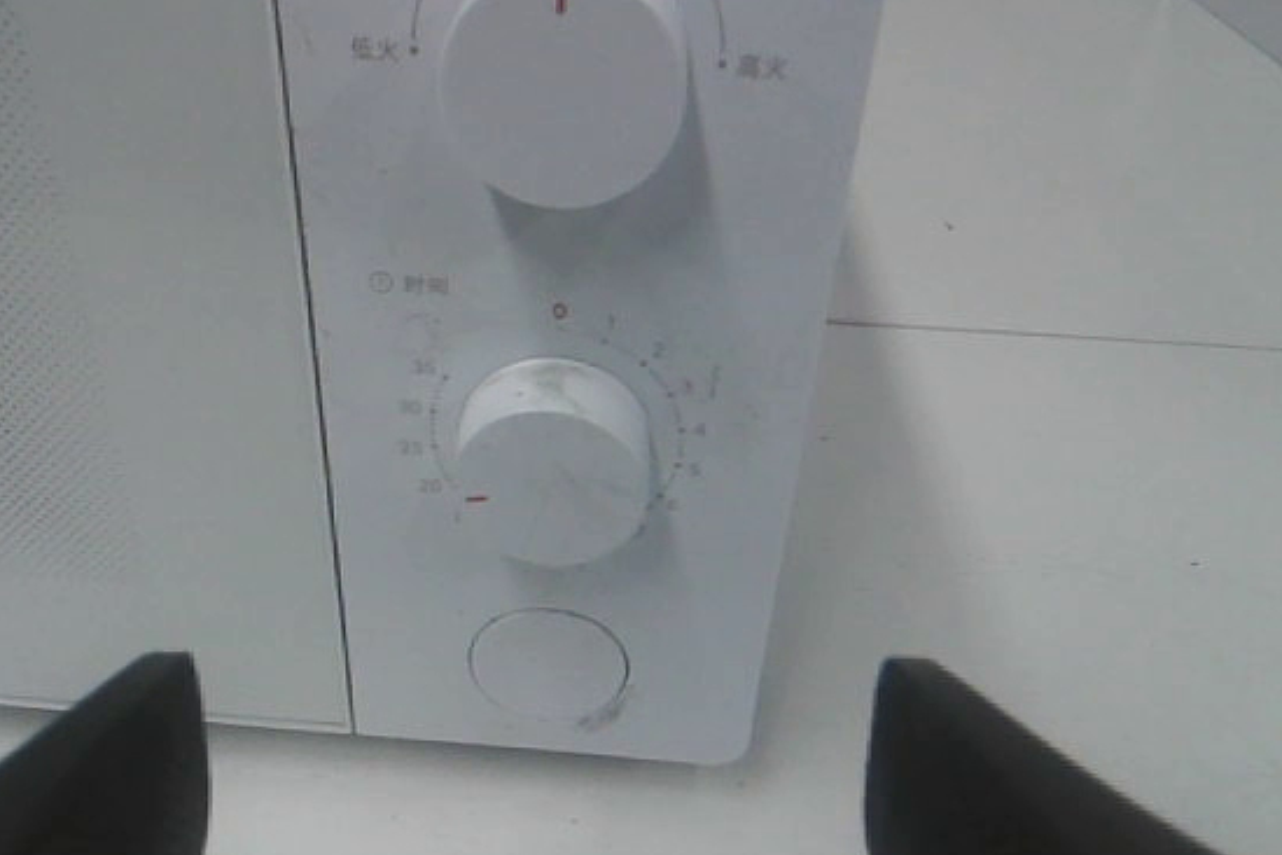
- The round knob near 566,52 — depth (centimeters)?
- 16.8 centimeters
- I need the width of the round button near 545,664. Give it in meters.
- 0.035 meters
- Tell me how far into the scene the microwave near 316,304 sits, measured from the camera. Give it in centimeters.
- 21.5 centimeters
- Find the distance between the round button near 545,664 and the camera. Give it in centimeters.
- 26.2 centimeters
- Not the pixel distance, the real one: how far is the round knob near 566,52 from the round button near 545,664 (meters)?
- 0.142 meters
